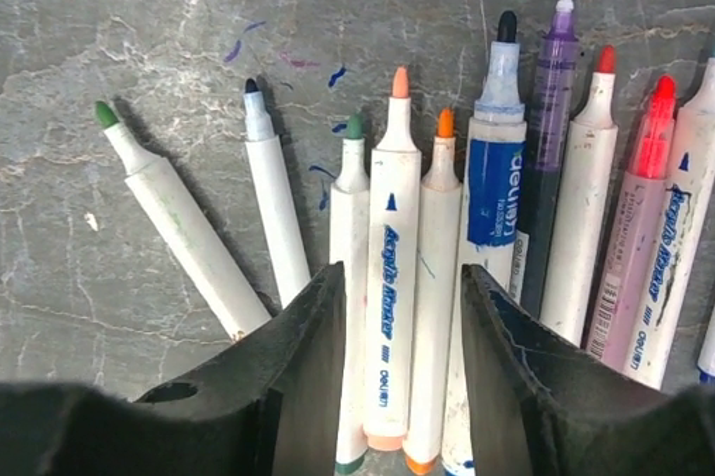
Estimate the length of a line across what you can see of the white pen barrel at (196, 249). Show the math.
True size ≈ 1.2 cm
Edge pixels: (179, 261), (217, 236)
Apparent size = sqrt((217 - 179)^2 + (261 - 236)^2) = 45 px
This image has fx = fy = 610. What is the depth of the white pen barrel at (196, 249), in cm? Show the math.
Distance = focal length * true size / apparent size = 610 * 1.2 / 45 = 16.3 cm
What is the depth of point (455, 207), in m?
0.162
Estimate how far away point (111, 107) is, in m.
0.164
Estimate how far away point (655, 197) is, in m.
0.161
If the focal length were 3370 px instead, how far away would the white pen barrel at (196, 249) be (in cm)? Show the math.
Distance = focal length * true size / apparent size = 3370 * 1.2 / 45 = 89.9 cm
